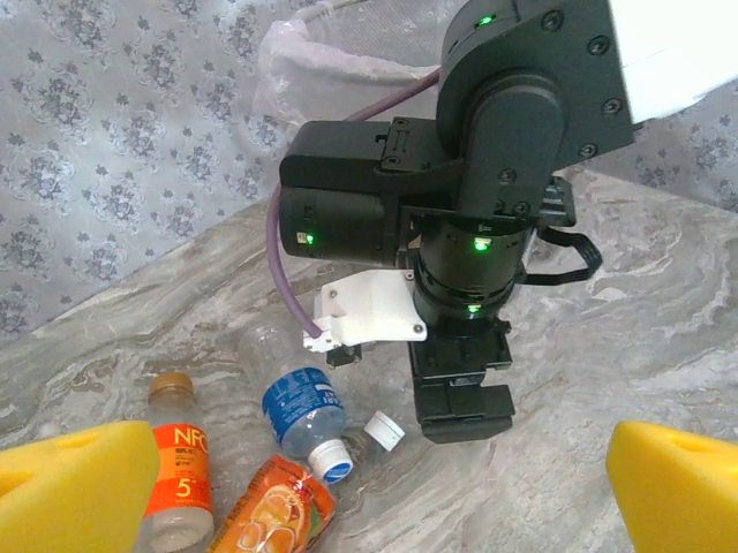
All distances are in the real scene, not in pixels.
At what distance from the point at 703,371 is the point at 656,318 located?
0.226 ft

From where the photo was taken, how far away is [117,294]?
0.59 m

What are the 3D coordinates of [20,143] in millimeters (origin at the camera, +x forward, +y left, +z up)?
(471, 373, 141)

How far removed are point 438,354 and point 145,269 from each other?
49.7cm

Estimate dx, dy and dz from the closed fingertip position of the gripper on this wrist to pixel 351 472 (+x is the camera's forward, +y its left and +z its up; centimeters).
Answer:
(29.4, 2.1, -13.3)

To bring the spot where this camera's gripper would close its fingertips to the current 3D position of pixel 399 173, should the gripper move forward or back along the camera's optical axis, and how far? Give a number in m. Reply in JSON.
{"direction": "forward", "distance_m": 0.107}

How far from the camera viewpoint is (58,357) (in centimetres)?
51.9

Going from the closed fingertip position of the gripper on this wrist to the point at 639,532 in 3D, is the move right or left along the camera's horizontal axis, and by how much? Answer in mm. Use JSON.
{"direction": "right", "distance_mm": 48}

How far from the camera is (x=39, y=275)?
53.8 cm

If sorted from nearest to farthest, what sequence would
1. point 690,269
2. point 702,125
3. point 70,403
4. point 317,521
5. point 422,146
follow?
point 422,146, point 317,521, point 70,403, point 690,269, point 702,125

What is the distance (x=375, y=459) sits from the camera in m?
0.39

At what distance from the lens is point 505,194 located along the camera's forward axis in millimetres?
183

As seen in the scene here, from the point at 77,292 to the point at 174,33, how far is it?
13.54 inches

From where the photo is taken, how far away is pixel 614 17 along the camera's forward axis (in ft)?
0.47

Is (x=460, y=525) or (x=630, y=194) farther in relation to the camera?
(x=630, y=194)

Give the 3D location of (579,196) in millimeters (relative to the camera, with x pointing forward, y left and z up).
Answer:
(637, -290, 114)

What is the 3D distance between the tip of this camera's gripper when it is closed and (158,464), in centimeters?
4.8

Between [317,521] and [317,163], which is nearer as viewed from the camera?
[317,163]

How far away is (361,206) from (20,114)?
45.6 centimetres

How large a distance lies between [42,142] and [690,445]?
60.7 centimetres

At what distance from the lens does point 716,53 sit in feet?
0.48

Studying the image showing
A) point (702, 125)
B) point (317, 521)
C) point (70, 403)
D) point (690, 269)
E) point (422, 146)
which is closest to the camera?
point (422, 146)

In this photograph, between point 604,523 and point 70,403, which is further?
point 70,403

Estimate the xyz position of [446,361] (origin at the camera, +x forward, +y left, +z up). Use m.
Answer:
(0.279, -0.044, -0.052)

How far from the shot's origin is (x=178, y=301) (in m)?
0.57

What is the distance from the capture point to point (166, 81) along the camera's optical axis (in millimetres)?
547

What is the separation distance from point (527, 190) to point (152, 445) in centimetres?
15.4
